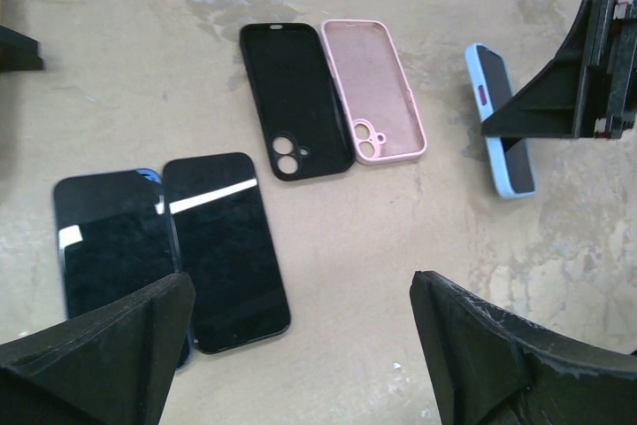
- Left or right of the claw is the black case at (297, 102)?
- Left.
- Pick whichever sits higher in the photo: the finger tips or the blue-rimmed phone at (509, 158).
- The blue-rimmed phone at (509, 158).
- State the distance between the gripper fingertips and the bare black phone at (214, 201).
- 16.5 centimetres.
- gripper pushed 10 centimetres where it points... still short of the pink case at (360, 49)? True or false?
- True.
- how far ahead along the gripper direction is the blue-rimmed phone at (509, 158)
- 19.6 centimetres.
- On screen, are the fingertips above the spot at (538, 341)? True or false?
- True.
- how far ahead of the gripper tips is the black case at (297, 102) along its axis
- 22.1 centimetres.
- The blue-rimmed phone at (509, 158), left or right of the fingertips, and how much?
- Right: 18.2 centimetres.
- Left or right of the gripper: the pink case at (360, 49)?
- Right.
